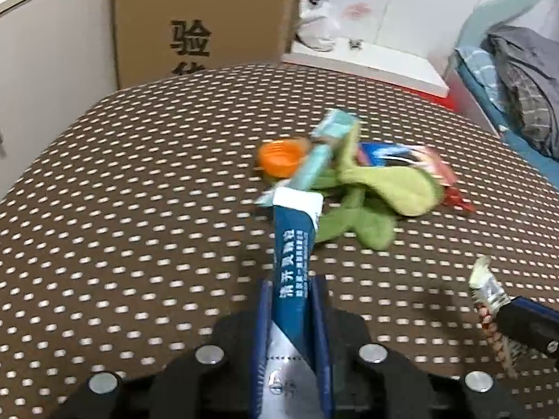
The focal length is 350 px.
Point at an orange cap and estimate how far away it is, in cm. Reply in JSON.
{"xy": [278, 158], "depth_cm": 23.9}
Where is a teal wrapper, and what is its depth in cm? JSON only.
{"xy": [322, 157], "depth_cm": 24.0}
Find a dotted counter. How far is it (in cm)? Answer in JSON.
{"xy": [115, 230], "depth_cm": 20.1}
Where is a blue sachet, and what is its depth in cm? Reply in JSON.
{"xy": [294, 275], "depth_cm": 12.2}
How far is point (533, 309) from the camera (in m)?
0.138
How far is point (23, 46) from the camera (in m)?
0.464
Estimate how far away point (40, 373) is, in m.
0.130
